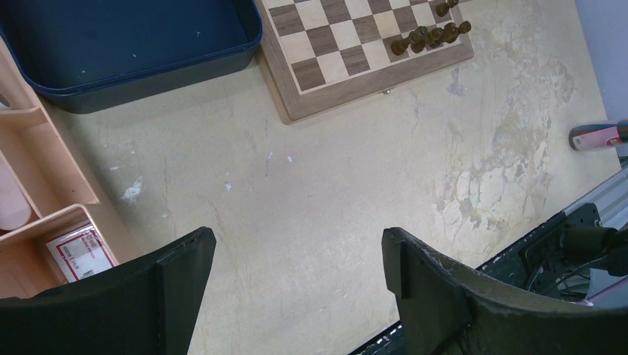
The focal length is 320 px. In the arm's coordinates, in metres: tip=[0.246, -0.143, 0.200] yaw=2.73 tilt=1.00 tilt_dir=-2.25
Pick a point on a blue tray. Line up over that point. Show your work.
Blue tray: at (107, 52)
Where the gripper would land: (239, 225)
Gap right in the image ≈ -0.124 m
Gap up in the image ≈ 0.156 m
Image right, in the arm's axes = (cos(yaw), sin(yaw)) = (cos(2.73), sin(2.73)) = (-0.916, 0.400)
Image up, in the arm's axes = (-sin(yaw), cos(yaw)) = (-0.400, -0.916)
Move = gap right * image right + gap up * image up = -0.124 * (-0.916, 0.400) + 0.156 * (-0.400, -0.916) = (0.051, -0.192) m
New position = tip + move = (0.246, -0.143) + (0.051, -0.192) = (0.297, -0.335) m
Length of the move = sqrt(0.051^2 + (-0.192)^2) = 0.199 m
Lined up before moving (within 0.02 m)? 0.199 >= 0.02, so no
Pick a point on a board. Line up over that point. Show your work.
Board: at (328, 61)
Where the gripper would land: (239, 225)
Gap right in the image ≈ 0.084 m
Gap up in the image ≈ 0.177 m
Image right, in the arm's axes = (cos(yaw), sin(yaw)) = (cos(2.73), sin(2.73)) = (-0.916, 0.400)
Image up, in the arm's axes = (-sin(yaw), cos(yaw)) = (-0.400, -0.916)
Move = gap right * image right + gap up * image up = 0.084 * (-0.916, 0.400) + 0.177 * (-0.400, -0.916) = (-0.148, -0.129) m
New position = tip + move = (0.246, -0.143) + (-0.148, -0.129) = (0.098, -0.272) m
Length of the move = sqrt((-0.148)^2 + (-0.129)^2) = 0.196 m
Lined up before moving (within 0.02 m)? 0.196 >= 0.02, so no
